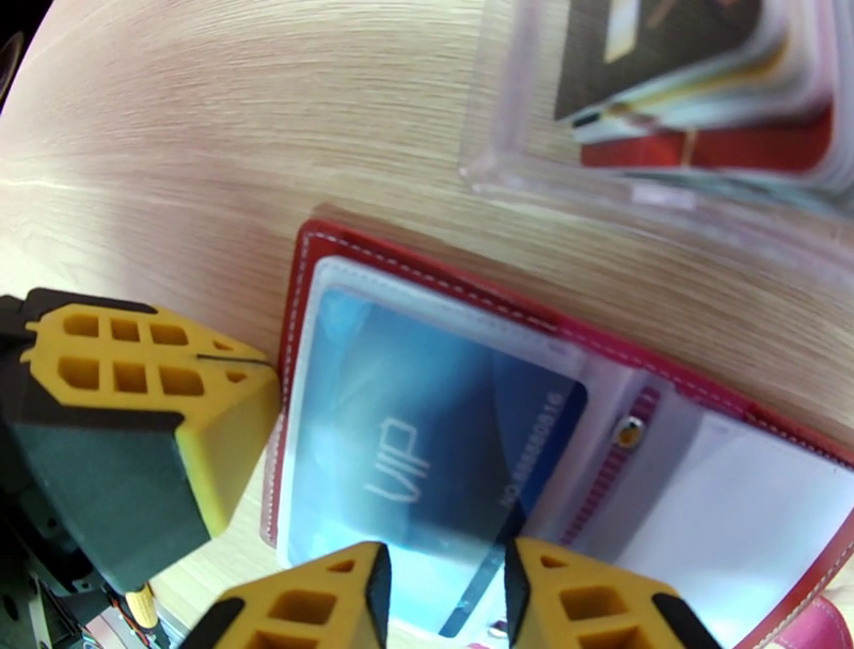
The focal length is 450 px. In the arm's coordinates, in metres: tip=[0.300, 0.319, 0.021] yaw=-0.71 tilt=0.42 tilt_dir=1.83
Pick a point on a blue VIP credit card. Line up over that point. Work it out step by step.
Blue VIP credit card: pixel (428, 428)
Going straight down, the gripper lands at: (460, 545)
Error right in the picture ≈ -0.007 m
Error up in the picture ≈ 0.030 m
Picture right, in the arm's axes = (cos(yaw), sin(yaw)) = (cos(-0.71), sin(-0.71)) = (0.758, -0.652)
Picture up, in the arm's axes = (-sin(yaw), cos(yaw)) = (0.652, 0.758)
Move = error right × picture right + error up × picture up = -0.007 × (0.758, -0.652) + 0.030 × (0.652, 0.758) = (0.014, 0.027) m
New position = tip + move = (0.300, 0.319) + (0.014, 0.027) = (0.314, 0.346) m
Length of the move = √(0.014² + 0.027²) = 0.030 m
Lined up before the move (within 0.02 m)? 0.030 ≥ 0.02, so no
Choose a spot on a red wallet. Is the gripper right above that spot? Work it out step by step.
Red wallet: pixel (309, 266)
Going straight down, the gripper lands at: (460, 545)
Error right in the picture ≈ -0.037 m
Error up in the picture ≈ 0.061 m
Picture right, in the arm's axes = (cos(yaw), sin(yaw)) = (cos(-0.71), sin(-0.71)) = (0.758, -0.652)
Picture up, in the arm's axes = (-sin(yaw), cos(yaw)) = (0.652, 0.758)
Move = error right × picture right + error up × picture up = -0.037 × (0.758, -0.652) + 0.061 × (0.652, 0.758) = (0.012, 0.070) m
New position = tip + move = (0.300, 0.319) + (0.012, 0.070) = (0.312, 0.389) m
Length of the move = √(0.012² + 0.070²) = 0.071 m
Lined up (within 0.02 m)? 0.071 ≥ 0.02, so no
